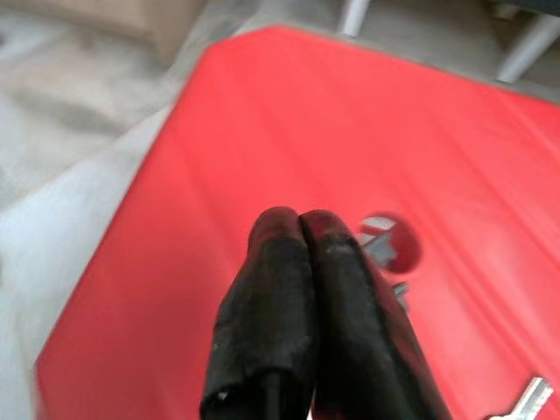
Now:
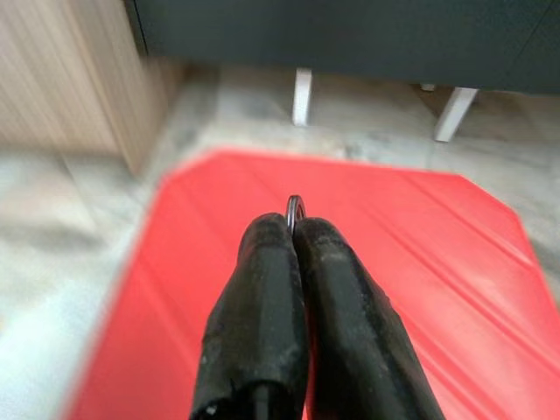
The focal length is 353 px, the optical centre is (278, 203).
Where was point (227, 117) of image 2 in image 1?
[270, 14]
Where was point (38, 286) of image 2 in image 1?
[57, 161]
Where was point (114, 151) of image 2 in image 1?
[143, 29]
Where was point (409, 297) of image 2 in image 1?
[472, 230]
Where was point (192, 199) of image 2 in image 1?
[234, 76]
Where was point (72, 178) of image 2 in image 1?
[95, 56]
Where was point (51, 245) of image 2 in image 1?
[71, 122]
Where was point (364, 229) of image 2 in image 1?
[431, 146]
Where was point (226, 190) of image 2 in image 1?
[274, 72]
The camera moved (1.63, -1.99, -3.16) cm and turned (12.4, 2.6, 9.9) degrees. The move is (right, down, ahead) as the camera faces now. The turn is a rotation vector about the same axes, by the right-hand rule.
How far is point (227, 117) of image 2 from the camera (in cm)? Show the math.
In image 1: (270, 14)
Lens distortion: small
Without the rotation = (270, 14) rotated by (-12.4, -2.6, -9.9) degrees = (232, 108)
Shift in y = 108 − 117 = -9 px, too small to triangulate
Estimated depth ≈ 100.8 cm
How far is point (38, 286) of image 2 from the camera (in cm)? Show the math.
In image 1: (57, 161)
Lens distortion: small
Without the rotation = (57, 161) rotated by (-12.4, -2.6, -9.9) degrees = (34, 279)
Shift in y = 279 − 286 = -7 px, too small to triangulate
Estimated depth ≈ 66.7 cm
